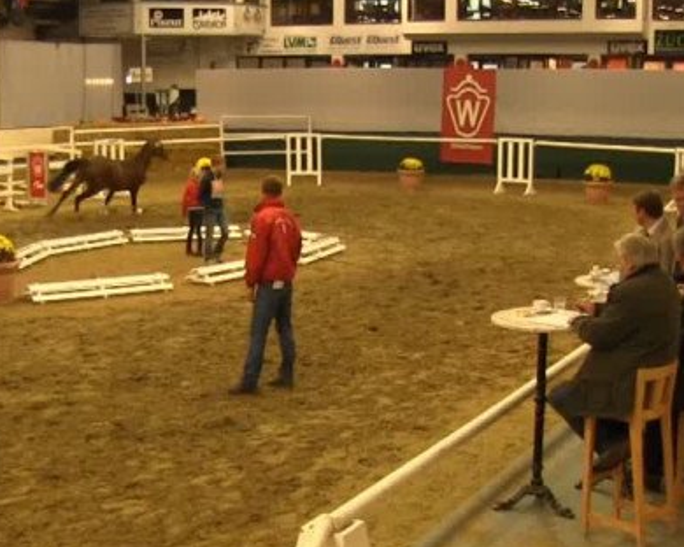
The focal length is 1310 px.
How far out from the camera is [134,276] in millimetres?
14326

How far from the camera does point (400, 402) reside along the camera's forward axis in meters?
9.22

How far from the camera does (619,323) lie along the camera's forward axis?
588 cm

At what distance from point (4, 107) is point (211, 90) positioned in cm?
484

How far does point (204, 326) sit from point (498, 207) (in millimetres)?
10628

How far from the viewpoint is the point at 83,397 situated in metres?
9.31

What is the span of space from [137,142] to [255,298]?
17870 mm

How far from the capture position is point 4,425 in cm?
859

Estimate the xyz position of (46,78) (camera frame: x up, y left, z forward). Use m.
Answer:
(4.68, 7.07, 31.42)

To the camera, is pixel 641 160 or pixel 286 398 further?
pixel 641 160

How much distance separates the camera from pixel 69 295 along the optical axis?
1309 centimetres

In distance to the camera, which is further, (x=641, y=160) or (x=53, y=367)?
(x=641, y=160)

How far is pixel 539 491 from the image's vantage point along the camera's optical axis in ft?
21.0

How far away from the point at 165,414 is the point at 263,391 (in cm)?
90

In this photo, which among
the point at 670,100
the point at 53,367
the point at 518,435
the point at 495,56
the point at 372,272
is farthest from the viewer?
the point at 495,56

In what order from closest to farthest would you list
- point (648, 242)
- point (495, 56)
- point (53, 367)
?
point (648, 242), point (53, 367), point (495, 56)

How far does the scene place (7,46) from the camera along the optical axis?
1194 inches

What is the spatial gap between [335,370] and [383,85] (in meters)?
18.5

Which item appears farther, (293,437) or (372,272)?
(372,272)

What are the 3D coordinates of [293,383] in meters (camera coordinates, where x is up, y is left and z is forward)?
(-0.81, 0.36, 9.69)

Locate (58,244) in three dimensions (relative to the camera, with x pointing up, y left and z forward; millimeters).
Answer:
(353, 3454, 15983)

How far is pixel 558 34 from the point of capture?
33.5 m

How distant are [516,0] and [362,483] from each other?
28.3m
